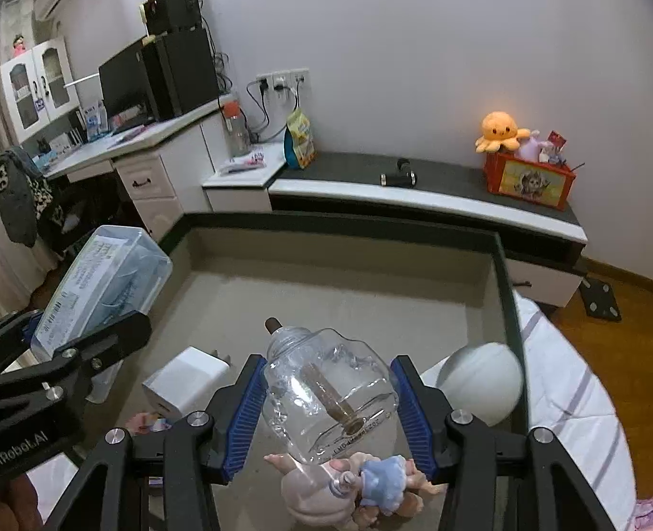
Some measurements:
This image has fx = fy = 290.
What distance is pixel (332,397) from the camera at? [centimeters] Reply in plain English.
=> Pixel (332,397) lies at roughly 9.8 cm from the camera.
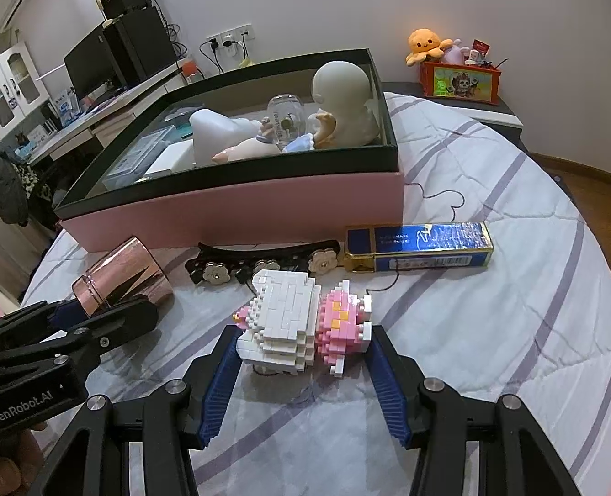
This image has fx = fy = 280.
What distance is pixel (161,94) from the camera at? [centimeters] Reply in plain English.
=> Pixel (161,94) lies at roughly 102.3 cm from the camera.
